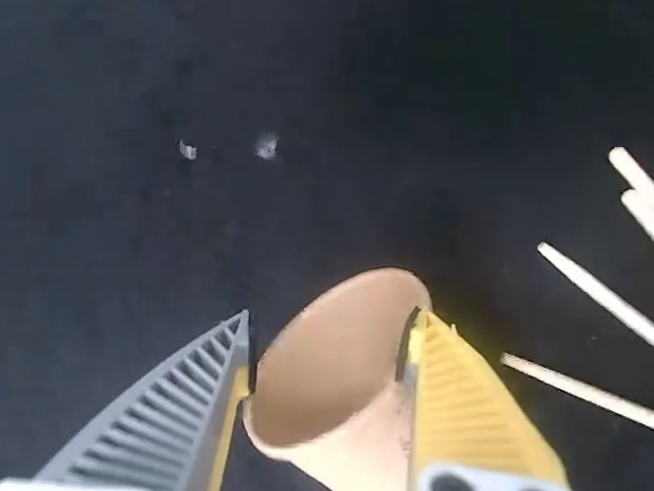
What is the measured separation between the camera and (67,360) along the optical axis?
21.8 centimetres

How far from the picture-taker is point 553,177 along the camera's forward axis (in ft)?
0.60

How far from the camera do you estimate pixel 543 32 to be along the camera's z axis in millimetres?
168

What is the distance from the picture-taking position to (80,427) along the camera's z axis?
0.23 m

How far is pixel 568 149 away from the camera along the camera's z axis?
0.18 m

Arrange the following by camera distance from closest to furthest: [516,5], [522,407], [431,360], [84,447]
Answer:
[84,447] < [431,360] < [516,5] < [522,407]

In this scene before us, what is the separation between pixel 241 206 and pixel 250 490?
138 millimetres

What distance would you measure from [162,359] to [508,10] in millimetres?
183

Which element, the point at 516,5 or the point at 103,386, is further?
the point at 103,386

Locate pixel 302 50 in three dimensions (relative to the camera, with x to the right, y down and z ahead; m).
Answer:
(-0.008, -0.065, 0.173)

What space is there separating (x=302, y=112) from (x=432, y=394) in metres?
0.11

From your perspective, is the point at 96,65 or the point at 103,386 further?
the point at 103,386

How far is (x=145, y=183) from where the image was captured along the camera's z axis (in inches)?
7.52

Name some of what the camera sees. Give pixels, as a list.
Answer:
- single paper cup (337, 380)

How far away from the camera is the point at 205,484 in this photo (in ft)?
0.29

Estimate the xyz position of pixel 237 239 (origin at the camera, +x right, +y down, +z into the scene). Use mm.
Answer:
(-35, -2, 196)

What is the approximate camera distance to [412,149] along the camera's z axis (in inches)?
7.15

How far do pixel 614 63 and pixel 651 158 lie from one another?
0.114ft
